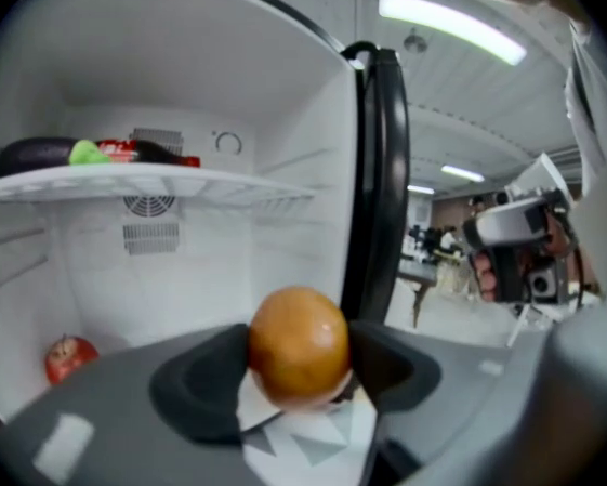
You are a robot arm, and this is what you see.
I want to know how far the orange located at (x=299, y=346) is from the camera. Answer in mm. Number only. 71
Of the two, the point at (x=282, y=125) and the point at (x=380, y=191), which is closest to the camera? point at (x=380, y=191)
What is the depth value of the point at (x=218, y=178), in mm? Number only. 106
What is the distance between the camera and the point at (x=238, y=146), in mm? Number only. 255
Who's closer to the camera, the point at (x=385, y=293) or the point at (x=165, y=309)? point at (x=385, y=293)
